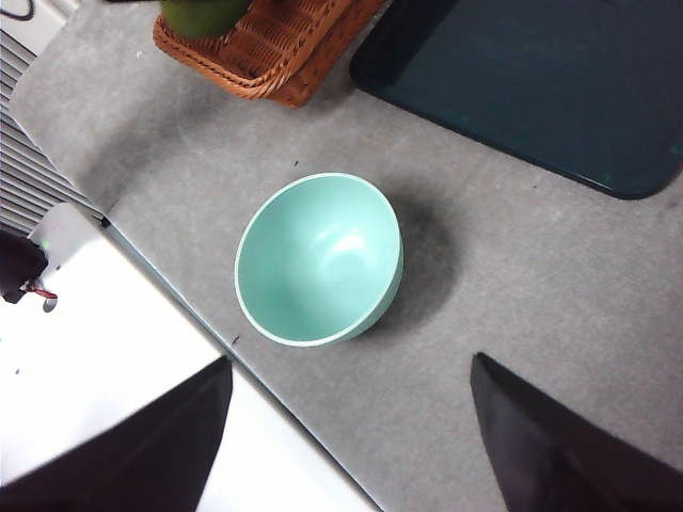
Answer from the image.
the point at (17, 101) z-depth (mm):
649
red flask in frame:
no
